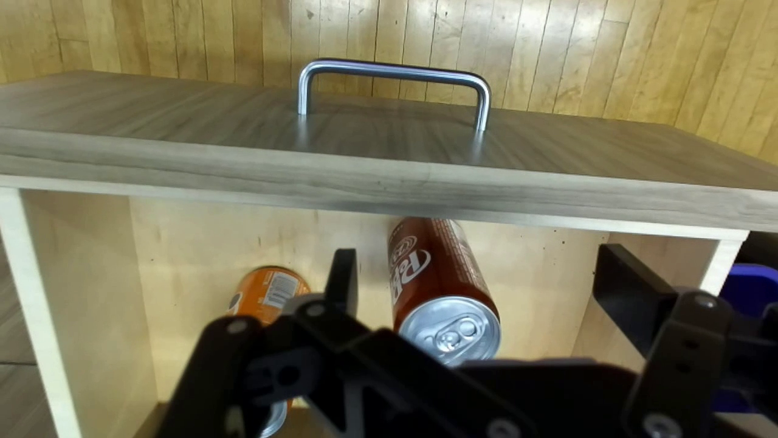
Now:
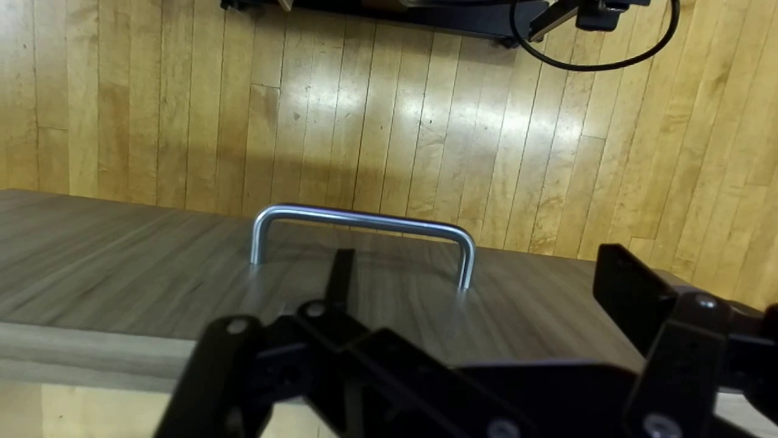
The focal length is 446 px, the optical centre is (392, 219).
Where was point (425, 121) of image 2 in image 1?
[441, 13]
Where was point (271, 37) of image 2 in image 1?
out of view
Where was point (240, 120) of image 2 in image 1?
[254, 21]
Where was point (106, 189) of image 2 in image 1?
hidden
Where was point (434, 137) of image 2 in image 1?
[450, 30]
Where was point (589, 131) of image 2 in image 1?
[611, 15]
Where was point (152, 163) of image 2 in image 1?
[172, 71]
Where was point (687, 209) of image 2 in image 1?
[710, 95]
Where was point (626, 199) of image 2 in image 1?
[647, 87]
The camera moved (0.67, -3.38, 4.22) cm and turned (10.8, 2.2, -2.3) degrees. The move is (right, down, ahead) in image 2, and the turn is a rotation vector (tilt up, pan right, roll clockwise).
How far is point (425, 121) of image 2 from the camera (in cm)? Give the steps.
In image 1: (441, 13)
Lens distortion: small
With the camera's turn undone = (441, 13) rotated by (-10.8, -2.2, 2.3) degrees = (427, 110)
Disparity in y = 110 − 121 = -11 px
Pixels from centre = 110 − 219 = -109 px
Depth = (focal length × move down − pixels from centre × move ahead) ÷ disparity = (446 × (-3.38) − (-109) × 4.22) ÷ (-11) = (-1507.48 − (-459.98)) ÷ (-11) = -1047.5 ÷ (-11) = 95.2 cm
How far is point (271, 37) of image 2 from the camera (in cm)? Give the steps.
In image 1: out of view, so can't triangulate
Depth ≈ 89.6 cm
